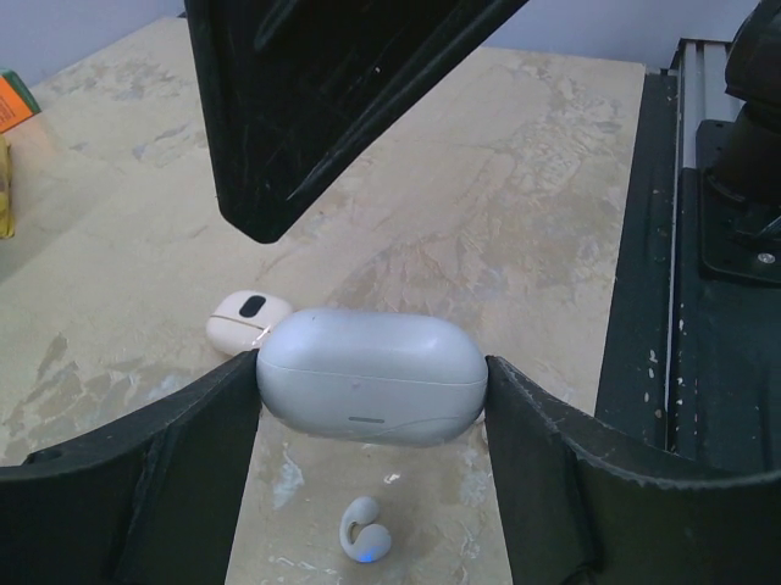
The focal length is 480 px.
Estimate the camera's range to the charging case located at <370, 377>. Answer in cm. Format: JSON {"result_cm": 12.7}
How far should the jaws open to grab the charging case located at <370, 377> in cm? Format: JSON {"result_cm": 3.6}
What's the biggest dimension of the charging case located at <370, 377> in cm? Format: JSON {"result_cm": 6.4}
